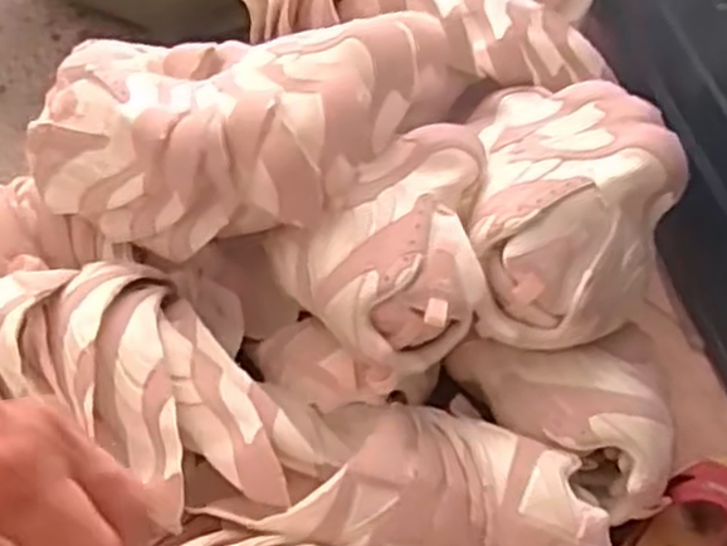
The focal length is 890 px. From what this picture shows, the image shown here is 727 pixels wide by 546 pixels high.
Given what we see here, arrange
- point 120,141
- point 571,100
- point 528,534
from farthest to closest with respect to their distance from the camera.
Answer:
point 571,100 → point 120,141 → point 528,534

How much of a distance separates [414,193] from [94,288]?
29.3 centimetres

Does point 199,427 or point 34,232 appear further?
point 34,232

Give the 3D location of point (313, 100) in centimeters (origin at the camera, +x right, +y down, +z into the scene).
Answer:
(-4.3, -14.8, 76.0)

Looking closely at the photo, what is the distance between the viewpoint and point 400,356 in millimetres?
760

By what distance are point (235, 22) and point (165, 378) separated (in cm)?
51.6

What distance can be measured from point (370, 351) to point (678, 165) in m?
0.317

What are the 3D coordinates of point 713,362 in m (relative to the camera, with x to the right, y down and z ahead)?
(0.369, 0.095, 0.952)

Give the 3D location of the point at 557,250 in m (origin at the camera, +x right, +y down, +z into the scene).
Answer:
(0.160, -0.018, 0.741)

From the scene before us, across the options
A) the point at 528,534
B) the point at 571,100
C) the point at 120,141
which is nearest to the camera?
the point at 528,534

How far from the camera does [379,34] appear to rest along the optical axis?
2.514 ft

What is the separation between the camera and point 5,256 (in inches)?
34.53

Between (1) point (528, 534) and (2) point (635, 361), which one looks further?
(2) point (635, 361)

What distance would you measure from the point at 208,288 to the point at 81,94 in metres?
0.220

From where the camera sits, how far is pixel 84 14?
1311mm

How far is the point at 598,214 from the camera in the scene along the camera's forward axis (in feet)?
2.492

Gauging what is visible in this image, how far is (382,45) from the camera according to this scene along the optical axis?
30.16 inches

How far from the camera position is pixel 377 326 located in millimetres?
737

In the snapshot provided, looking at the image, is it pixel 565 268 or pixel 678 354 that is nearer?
pixel 565 268

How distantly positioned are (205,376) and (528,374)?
0.288 meters

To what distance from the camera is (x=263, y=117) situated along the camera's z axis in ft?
2.379

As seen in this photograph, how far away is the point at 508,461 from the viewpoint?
74.4 cm

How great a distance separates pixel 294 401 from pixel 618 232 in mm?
327
